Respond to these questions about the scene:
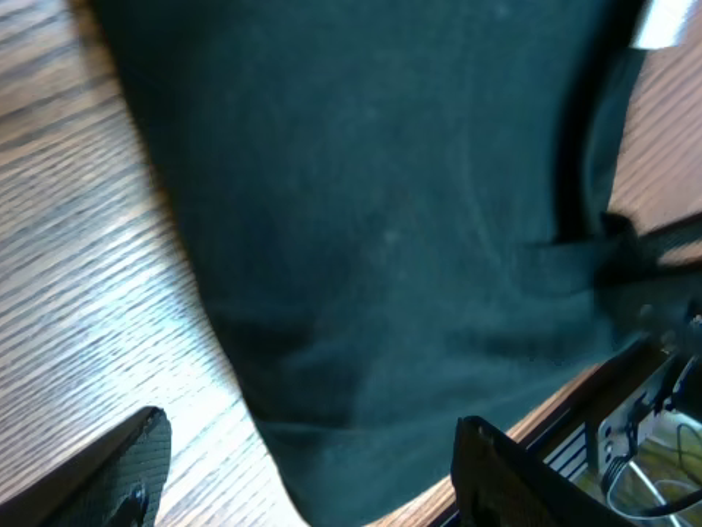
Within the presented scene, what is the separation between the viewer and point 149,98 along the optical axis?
130 mm

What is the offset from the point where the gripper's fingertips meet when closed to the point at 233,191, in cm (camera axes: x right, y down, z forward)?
(-3.0, -5.7, 5.7)

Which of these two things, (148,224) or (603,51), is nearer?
(148,224)

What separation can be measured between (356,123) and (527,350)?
174 millimetres

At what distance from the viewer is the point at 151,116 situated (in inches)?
5.23

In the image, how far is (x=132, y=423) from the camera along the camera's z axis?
0.262 feet

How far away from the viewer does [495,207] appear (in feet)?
0.733

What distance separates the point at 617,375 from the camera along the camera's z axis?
34.8cm

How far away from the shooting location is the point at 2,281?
0.128 metres

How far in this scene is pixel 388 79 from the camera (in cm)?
16.6

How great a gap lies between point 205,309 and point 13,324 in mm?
59

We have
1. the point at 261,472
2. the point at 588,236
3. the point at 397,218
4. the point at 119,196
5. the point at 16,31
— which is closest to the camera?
the point at 16,31

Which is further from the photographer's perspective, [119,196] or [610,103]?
[610,103]

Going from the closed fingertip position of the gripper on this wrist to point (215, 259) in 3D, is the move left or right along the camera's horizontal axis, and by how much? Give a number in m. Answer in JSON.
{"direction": "left", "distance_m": 0.039}

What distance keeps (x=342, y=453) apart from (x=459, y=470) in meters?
0.144

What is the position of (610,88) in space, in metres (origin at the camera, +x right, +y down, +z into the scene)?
(0.123, -0.083, 0.235)

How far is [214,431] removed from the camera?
19.1cm

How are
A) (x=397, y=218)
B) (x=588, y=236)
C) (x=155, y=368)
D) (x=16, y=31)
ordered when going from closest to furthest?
(x=16, y=31)
(x=155, y=368)
(x=397, y=218)
(x=588, y=236)

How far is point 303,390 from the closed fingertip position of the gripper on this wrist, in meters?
0.107

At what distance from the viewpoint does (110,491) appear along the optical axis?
6.8cm

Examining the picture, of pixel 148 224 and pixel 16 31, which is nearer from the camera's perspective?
pixel 16 31

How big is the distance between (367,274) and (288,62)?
86 mm

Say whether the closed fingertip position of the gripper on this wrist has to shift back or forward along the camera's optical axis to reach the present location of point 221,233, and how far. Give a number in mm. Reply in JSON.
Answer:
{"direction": "forward", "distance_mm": 63}

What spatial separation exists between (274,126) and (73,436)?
4.99 inches

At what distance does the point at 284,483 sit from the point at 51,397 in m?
0.119

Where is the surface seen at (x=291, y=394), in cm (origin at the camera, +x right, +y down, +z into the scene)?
(-2.5, 5.5, 19.8)

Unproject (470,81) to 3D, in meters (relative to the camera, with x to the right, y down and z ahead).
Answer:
(0.046, -0.071, 0.188)
